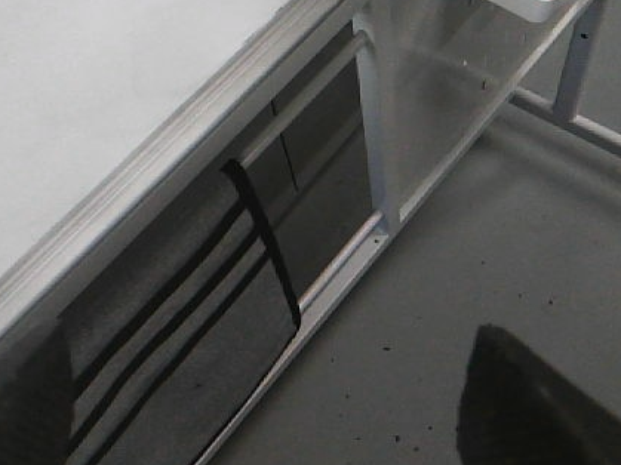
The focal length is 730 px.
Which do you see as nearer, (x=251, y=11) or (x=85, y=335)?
(x=251, y=11)

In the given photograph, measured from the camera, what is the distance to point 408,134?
671 mm

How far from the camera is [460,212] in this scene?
1239mm

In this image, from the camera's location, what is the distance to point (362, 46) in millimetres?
506

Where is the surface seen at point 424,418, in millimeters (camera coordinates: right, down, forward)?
(162, 264, 1093)

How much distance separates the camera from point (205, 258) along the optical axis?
47.7 centimetres

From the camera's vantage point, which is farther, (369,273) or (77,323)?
(369,273)

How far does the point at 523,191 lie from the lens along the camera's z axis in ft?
4.070

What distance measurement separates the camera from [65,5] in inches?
11.88

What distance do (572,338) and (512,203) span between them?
0.775 feet

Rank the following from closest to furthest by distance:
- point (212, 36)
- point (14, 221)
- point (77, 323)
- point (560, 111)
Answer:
point (14, 221) < point (212, 36) < point (77, 323) < point (560, 111)

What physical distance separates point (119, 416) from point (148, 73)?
26.5 cm

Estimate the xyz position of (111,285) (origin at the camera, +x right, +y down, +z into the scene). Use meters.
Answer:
(-0.115, 0.030, 0.422)

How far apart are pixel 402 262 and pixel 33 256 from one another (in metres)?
0.933

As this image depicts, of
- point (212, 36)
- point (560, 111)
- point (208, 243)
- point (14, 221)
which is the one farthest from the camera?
point (560, 111)

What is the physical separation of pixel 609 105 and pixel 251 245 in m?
0.974

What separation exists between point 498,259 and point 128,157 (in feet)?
3.092

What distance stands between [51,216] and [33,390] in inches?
9.39

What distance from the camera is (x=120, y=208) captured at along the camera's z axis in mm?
334

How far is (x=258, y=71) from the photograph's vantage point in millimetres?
361

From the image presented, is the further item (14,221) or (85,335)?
(85,335)

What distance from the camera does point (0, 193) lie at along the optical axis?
0.995 ft

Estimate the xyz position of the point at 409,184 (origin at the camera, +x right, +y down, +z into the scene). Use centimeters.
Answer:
(10.1, -4.9, 74.6)
